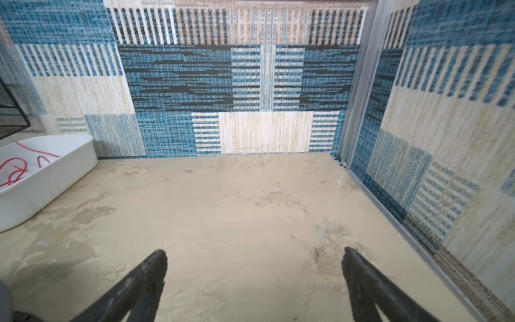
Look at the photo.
The white tub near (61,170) sideways from the fingers: how far? Use centimeters. Leave out the unit. Positive means left. +36.3
From this vantage point, how far off is the white tub? Use centimeters. Leave out the unit. 34.3
